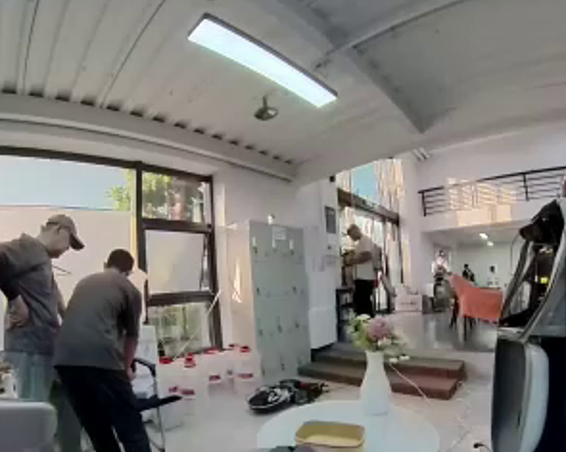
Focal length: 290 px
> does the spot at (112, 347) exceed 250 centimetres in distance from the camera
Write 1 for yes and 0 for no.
0
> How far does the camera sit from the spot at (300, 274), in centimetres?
343.7 centimetres
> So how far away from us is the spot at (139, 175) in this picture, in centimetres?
301.7 centimetres
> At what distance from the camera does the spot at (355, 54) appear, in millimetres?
2144 millimetres
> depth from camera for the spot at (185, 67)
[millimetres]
2256 millimetres
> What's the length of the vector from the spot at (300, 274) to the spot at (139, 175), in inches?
83.7 inches
